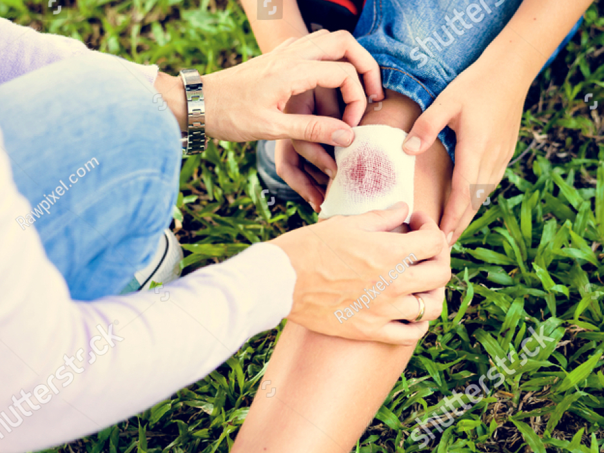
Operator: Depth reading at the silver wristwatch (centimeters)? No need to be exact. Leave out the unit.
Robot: 64
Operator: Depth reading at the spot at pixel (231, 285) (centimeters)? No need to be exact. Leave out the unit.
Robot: 49
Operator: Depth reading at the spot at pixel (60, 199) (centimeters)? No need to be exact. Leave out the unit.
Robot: 53
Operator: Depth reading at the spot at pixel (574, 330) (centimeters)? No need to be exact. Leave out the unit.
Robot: 68
